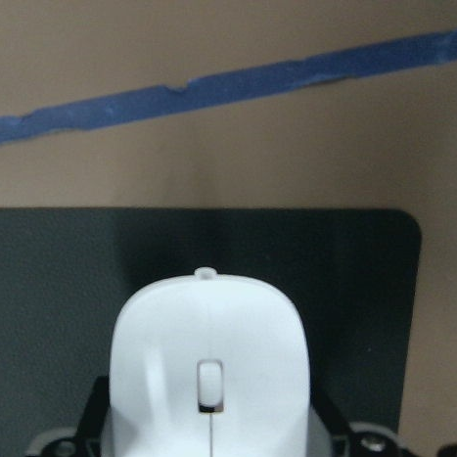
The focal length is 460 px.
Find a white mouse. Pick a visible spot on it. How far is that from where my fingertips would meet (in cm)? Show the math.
Where the fingertips would meet: at (203, 398), depth ≈ 16.0 cm
White mouse: at (210, 366), depth ≈ 12.7 cm
Ahead = object depth - fingertip depth = 12.7 - 16.0 = -3.3 cm
Right of the fingertips ≈ 0.0 cm
Down from the fingertips ≈ -2.1 cm
Distance = √(ahead² + right² + down²) = √((-3.3)² + 0.0² + (-2.1)²) = 3.9 cm
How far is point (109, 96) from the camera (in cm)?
15.1
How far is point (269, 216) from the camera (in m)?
0.158
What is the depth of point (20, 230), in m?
0.160
